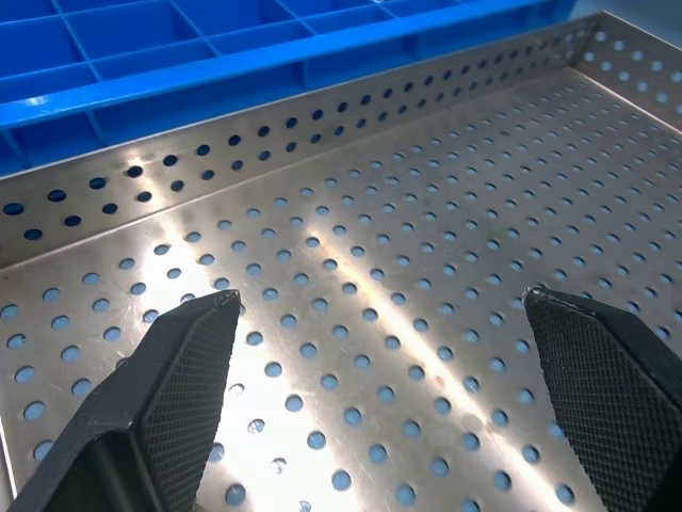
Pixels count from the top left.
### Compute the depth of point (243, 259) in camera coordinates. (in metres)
0.21 metres

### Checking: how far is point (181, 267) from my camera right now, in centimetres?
20 centimetres

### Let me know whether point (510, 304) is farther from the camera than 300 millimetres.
no

